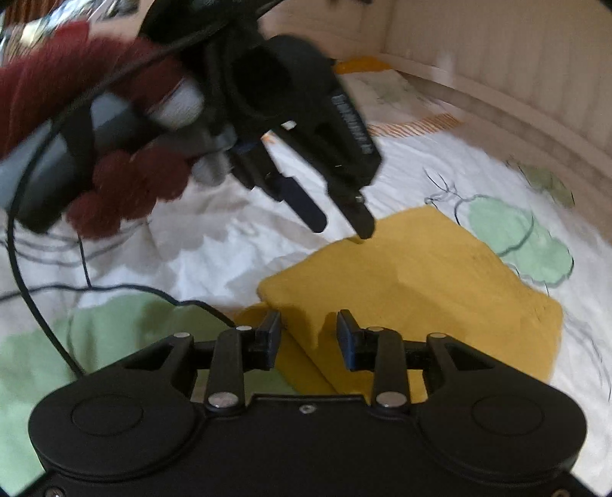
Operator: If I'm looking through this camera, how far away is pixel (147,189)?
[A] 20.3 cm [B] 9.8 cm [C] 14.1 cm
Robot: [B]
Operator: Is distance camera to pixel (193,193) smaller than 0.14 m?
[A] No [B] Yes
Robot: [A]
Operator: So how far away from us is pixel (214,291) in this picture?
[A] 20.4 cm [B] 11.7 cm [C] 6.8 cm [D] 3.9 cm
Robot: [A]
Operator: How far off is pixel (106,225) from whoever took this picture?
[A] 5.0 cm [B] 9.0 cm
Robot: [B]
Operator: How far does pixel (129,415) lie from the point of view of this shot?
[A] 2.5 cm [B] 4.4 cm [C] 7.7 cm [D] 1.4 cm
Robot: [B]
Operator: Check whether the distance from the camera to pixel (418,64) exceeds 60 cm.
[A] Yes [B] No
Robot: [A]
